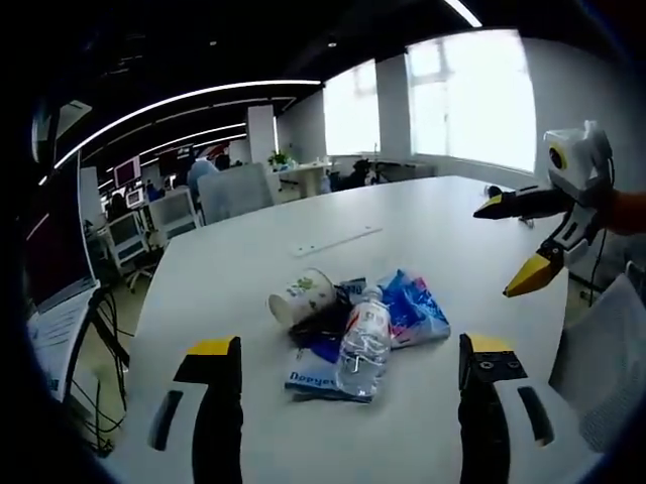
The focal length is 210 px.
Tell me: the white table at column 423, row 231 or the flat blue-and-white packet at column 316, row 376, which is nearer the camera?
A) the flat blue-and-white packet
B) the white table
A
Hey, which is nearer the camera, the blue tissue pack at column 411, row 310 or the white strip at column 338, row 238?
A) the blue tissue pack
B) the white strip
A
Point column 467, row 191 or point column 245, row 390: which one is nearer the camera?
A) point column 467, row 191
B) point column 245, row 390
B
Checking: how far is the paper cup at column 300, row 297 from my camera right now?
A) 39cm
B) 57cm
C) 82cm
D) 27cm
D
